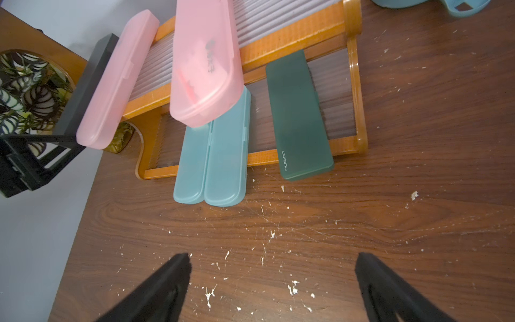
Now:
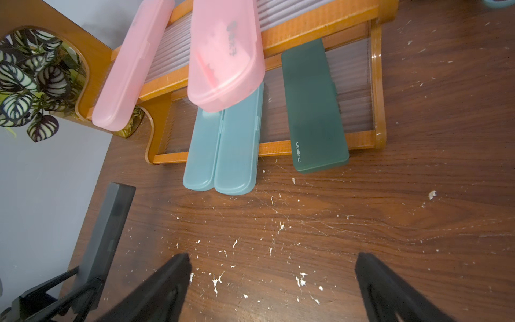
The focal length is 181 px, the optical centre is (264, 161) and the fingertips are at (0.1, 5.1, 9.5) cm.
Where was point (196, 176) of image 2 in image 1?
[186, 189]
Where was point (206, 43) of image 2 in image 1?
[186, 61]
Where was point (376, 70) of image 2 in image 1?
[354, 78]
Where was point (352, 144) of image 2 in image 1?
[336, 150]
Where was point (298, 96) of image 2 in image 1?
[283, 106]
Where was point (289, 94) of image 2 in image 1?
[274, 105]
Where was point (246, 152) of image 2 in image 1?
[235, 163]
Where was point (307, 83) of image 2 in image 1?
[290, 93]
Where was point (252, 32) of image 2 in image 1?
[229, 49]
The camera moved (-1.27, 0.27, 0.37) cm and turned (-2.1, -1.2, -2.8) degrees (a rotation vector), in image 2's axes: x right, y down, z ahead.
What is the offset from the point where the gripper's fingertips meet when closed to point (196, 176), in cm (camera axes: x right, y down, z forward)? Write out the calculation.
Same point in image 1: (186, 189)
Lens distortion: small
Corrected for the turn = (186, 189) rotated by (2.1, 1.2, 2.8) degrees = (190, 178)
Disparity in x = 190 - 196 = -6 px, too small to triangulate
Estimated depth ~ 33.0 cm
Right of the camera ~ -12.6 cm
Down from the camera ~ 2.5 cm
From the fingertips = (right, down, depth) - fingertips = (-12.6, 2.5, 33.0) - (0.1, 5.1, 9.5) = (-12.7, -2.6, 23.5) cm
Would closing now pinch that exact spot? no
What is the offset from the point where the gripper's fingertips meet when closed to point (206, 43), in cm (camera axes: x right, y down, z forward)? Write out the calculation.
Same point in image 1: (186, 61)
Lens distortion: small
Corrected for the turn = (186, 61) rotated by (2.1, 1.2, 2.8) degrees = (194, 49)
Disparity in x = 194 - 206 = -12 px
Pixels from centre = 194 - 264 = -70 px
Depth = (focal length * move right - pixels from centre * move ahead) / disparity = (181 * (-1.27) - (-70) * 0.37) / (-12) = (-229.87 - (-25.9)) / (-12) = -203.97 / (-12) = 17.0 cm
Right of the camera ~ -5.6 cm
Down from the camera ~ -10.4 cm
From the fingertips = (right, down, depth) - fingertips = (-5.6, -10.4, 17.0) - (0.1, 5.1, 9.5) = (-5.7, -15.5, 7.5) cm
Would closing now pinch that exact spot? no
